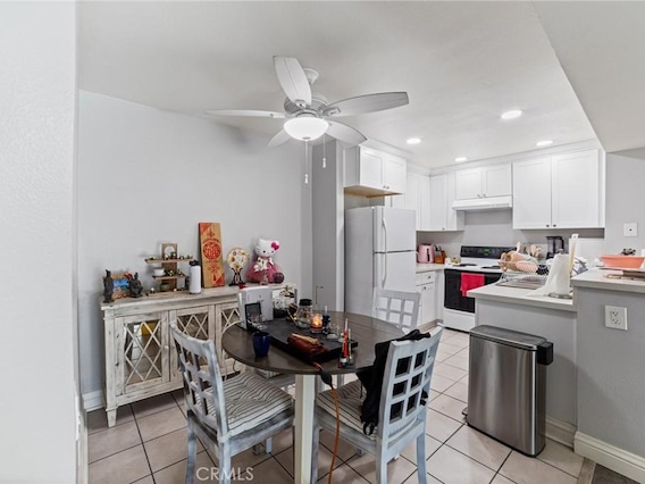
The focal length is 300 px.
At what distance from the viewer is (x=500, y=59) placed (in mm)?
1938

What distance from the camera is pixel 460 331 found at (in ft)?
14.0

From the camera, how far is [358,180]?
3.42 metres

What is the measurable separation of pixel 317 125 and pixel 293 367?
1.36 metres

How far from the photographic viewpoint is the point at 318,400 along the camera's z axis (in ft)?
5.36

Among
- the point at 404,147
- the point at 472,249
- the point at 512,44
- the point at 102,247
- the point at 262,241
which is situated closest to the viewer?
the point at 512,44

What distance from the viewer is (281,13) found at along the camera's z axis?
149 centimetres

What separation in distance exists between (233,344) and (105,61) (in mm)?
1922

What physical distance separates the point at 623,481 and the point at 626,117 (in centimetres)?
204

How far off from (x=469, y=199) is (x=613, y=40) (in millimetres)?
3621

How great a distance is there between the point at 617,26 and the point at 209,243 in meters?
2.83

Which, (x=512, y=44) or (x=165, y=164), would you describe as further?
(x=165, y=164)

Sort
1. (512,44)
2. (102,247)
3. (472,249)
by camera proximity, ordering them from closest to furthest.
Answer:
(512,44)
(102,247)
(472,249)

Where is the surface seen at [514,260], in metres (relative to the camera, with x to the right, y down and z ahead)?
(1.87, 0.18, 3.08)

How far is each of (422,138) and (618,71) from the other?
215 centimetres

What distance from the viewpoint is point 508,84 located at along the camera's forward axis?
226cm

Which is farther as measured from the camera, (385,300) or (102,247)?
(385,300)

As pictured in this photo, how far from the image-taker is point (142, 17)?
1.47 m

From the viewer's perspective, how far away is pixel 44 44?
50cm

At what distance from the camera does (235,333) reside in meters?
1.82

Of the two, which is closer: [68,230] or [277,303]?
[68,230]

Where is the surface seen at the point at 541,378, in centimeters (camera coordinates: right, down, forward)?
(137, 86, 199)

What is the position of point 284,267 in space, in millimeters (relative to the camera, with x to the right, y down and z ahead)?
(-449, 293, 3483)
